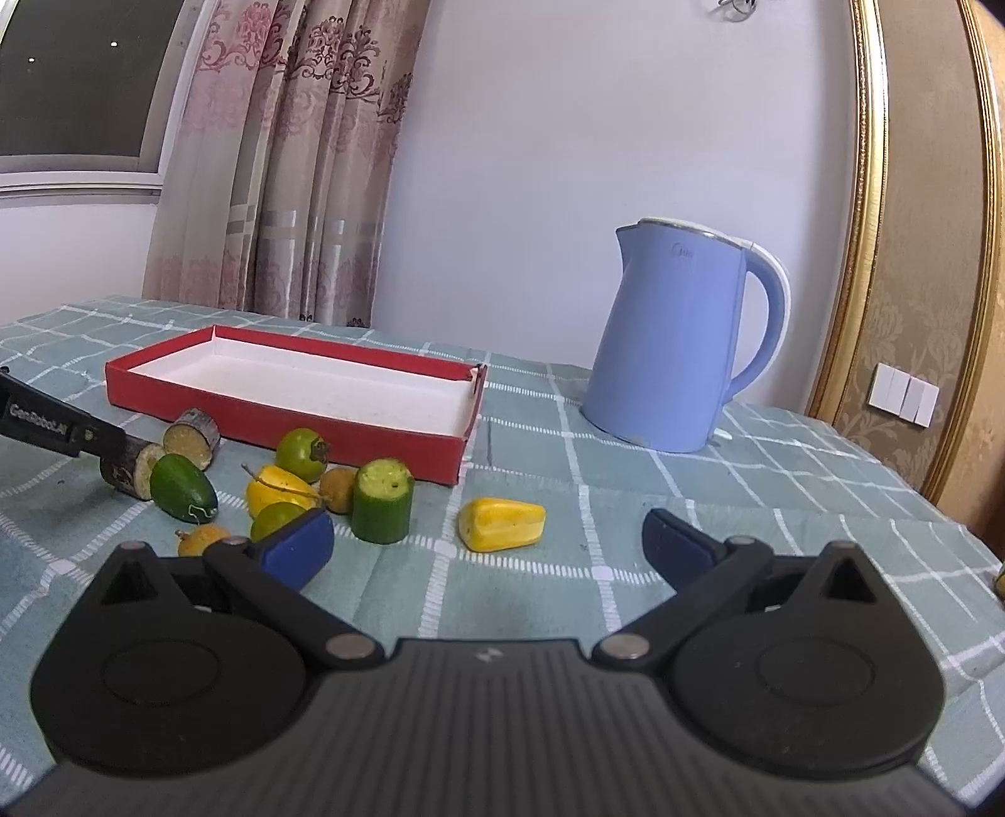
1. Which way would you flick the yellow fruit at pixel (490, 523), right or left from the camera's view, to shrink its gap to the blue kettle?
Right.
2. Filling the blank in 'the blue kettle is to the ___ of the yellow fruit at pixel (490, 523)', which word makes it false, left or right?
Left.
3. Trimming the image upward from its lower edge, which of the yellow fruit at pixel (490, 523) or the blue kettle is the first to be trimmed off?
The yellow fruit.
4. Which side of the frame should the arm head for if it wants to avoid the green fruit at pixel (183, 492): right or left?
Right.
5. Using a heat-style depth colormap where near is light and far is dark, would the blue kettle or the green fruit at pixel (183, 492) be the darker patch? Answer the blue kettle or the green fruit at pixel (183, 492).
The blue kettle.
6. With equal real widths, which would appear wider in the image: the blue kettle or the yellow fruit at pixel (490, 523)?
The yellow fruit.
